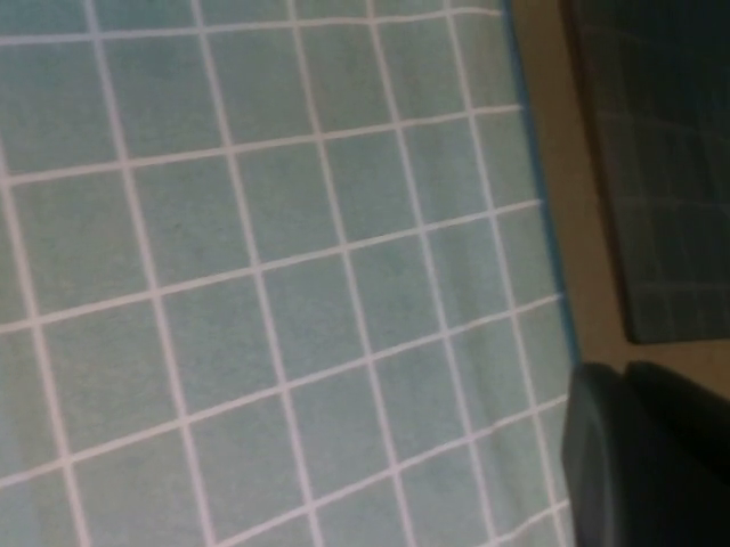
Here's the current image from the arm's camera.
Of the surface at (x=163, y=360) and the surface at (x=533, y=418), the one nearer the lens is the surface at (x=163, y=360).
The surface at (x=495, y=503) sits 308 mm from the camera.
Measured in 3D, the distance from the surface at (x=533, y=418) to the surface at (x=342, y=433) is 99 mm.
